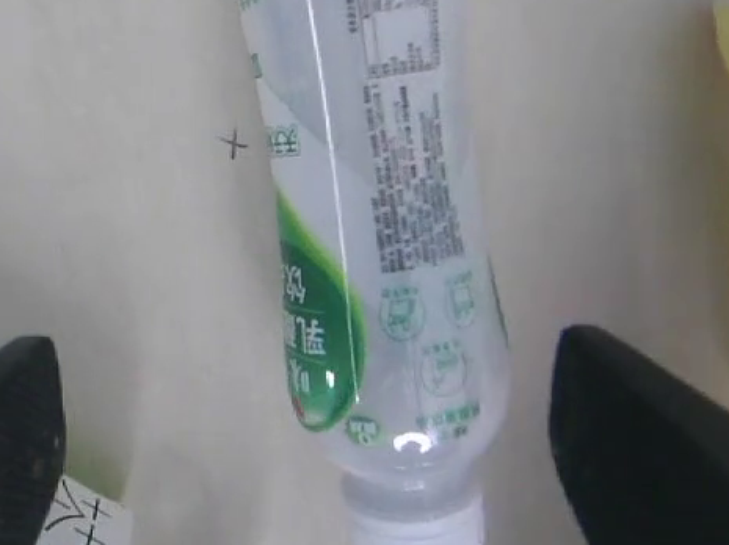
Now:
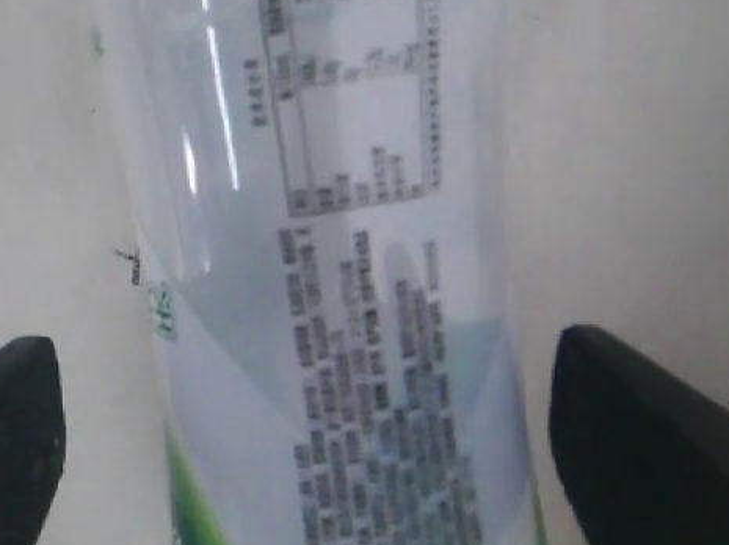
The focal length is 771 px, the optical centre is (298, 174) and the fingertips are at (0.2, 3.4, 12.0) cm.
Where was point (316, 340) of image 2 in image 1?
[381, 142]
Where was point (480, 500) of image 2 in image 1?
[462, 229]
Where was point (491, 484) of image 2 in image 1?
[469, 225]
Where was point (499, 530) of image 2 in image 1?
[471, 247]
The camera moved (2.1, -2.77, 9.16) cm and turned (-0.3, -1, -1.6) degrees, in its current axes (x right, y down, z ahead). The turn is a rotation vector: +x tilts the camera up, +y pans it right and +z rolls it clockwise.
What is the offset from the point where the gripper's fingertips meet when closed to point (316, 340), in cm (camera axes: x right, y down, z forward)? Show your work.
Same point in image 1: (381, 142)
Lens distortion: small
Corrected for the turn = (381, 142) rotated by (0.3, 1, 1.6) degrees = (396, 140)
Shift in y = 140 - 340 = -200 px
Pixels from centre = 140 - 174 = -34 px
Depth = (focal length * move down - pixels from centre * move ahead) / shift = (771 * (-2.77) - (-34) * 9.16) / (-200) = (-2135.67 - (-311.44)) / (-200) = -1824.23 / (-200) = 9.1 cm
Right of the camera = (x - centre x) * depth / focal length = (316 - 298) * 9.1 / 771 = 0.2 cm
Down from the camera = (y - centre y) * depth / focal length = (340 - 174) * 9.1 / 771 = 2.0 cm
From the fingertips = (right, down, depth) - fingertips = (0.2, 2.0, 9.1) - (0.2, 3.4, 12.0) = (0.0, -1.4, -2.9) cm
Between the fingers? no
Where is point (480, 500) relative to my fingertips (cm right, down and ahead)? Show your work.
Same point in image 1: (462, 229)
Lens distortion: small
Corrected for the turn = (462, 229) rotated by (0.3, 1, 1.6) degrees = (475, 230)
Shift in y = 230 - 500 = -270 px
Pixels from centre = 230 - 174 = 56 px
Depth = (focal length * move down - pixels from centre * move ahead) / shift = (771 * (-2.77) - 56 * 9.16) / (-270) = (-2135.67 - 512.96) / (-270) = -2648.63 / (-270) = 9.8 cm
Right of the camera = (x - centre x) * depth / focal length = (480 - 298) * 9.8 / 771 = 2.3 cm
Down from the camera = (y - centre y) * depth / focal length = (500 - 174) * 9.8 / 771 = 4.1 cm
From the fingertips = (right, down, depth) - fingertips = (2.3, 4.1, 9.8) - (0.2, 3.4, 12.0) = (2.1, 0.7, -2.2) cm
Between the fingers? maybe
